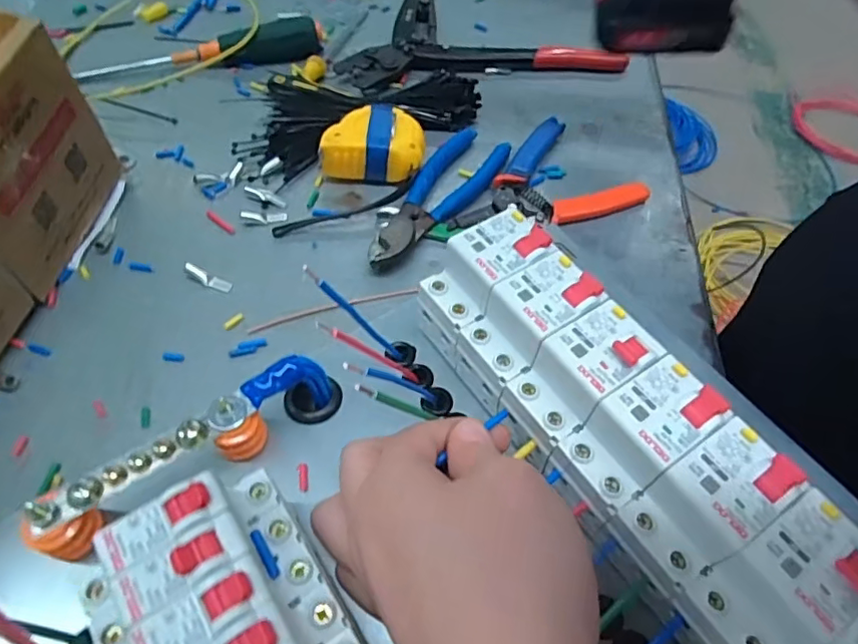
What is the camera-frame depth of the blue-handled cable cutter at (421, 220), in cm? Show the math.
Opposite edges: (368, 257), (509, 143)
True size parallel to the image plane ≈ 13.1 cm
Apparent size = √((509 - 368)² + (257 - 143)²) = 181 px
Focal length ≈ 570 px
Depth = focal length · true size / apparent size = 570 · 13.1 / 181 = 41.3 cm
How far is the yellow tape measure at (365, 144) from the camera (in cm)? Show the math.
Opposite edges: (318, 145), (426, 145)
True size parallel to the image plane ≈ 8.1 cm
Apparent size = 426 - 318 = 108 px
Depth = focal length · true size / apparent size = 570 · 8.1 / 108 = 42.8 cm
